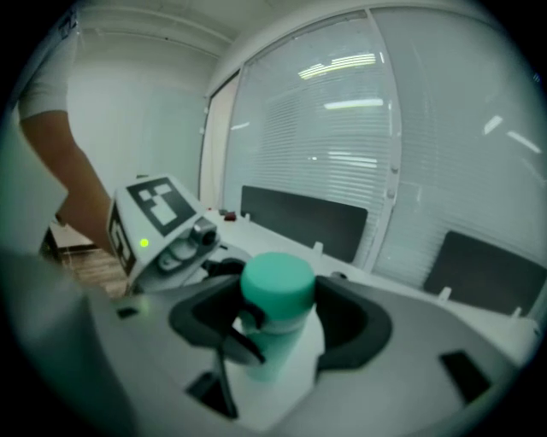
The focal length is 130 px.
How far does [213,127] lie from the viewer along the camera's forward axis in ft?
5.987

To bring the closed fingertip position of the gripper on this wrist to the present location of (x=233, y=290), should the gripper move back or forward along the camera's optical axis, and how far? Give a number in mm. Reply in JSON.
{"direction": "back", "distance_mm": 29}

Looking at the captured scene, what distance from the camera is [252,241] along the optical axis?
60.6cm

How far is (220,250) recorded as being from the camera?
14.5 cm

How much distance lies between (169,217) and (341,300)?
13.2cm

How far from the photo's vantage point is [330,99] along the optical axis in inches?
18.69

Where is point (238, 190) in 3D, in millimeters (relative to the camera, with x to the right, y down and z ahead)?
(-301, -192, 1003)

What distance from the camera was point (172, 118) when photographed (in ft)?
4.096

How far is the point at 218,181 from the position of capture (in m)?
2.225

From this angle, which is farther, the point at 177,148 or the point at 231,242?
the point at 177,148

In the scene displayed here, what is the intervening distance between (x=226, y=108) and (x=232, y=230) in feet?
7.137

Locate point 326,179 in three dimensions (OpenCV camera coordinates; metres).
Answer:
(0.225, -0.158, 0.548)

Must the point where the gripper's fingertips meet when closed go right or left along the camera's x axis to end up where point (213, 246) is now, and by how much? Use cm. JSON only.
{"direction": "left", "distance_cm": 6.2}

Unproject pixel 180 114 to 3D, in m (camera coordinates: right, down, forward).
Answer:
(-1.376, -1.441, 1.314)

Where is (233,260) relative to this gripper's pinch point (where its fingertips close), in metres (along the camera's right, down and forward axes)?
(-0.043, 0.001, 0.035)

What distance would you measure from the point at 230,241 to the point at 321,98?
2.796 ft

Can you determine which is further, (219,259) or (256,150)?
(256,150)

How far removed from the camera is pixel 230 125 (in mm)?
1050

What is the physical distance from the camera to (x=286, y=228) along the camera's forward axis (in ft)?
2.202

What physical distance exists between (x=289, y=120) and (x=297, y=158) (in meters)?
0.247

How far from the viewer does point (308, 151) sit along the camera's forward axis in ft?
1.931

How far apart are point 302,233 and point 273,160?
18.23 inches

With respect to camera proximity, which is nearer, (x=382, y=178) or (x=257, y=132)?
(x=382, y=178)

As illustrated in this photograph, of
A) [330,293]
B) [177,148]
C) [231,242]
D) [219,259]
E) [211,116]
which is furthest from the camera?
[211,116]

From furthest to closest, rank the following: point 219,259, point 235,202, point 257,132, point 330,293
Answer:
point 235,202 → point 257,132 → point 219,259 → point 330,293

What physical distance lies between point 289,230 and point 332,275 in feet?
1.014

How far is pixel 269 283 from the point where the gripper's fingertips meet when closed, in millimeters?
33
